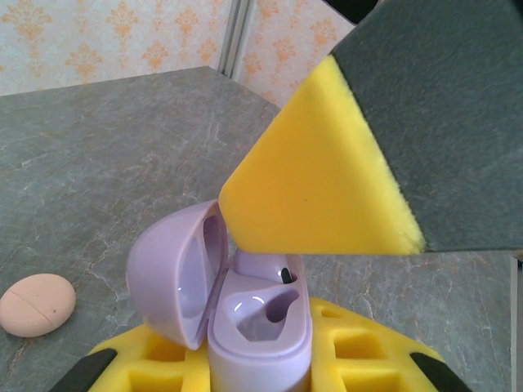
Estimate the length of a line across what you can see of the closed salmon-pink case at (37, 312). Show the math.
True size ≈ 4.8 cm
Edge pixels: (37, 274), (37, 336)
Size in the image = 336 − 274 = 62 px
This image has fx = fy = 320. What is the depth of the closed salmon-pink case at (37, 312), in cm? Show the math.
Depth = focal length × true size / size in the image = 320 × 4.8 / 62 = 24.8 cm
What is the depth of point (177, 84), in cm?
63.1
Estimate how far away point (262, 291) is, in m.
0.072
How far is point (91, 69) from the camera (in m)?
0.533
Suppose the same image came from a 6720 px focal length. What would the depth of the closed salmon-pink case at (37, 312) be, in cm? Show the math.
Depth = focal length × true size / size in the image = 6720 × 4.8 / 62 = 520.3 cm
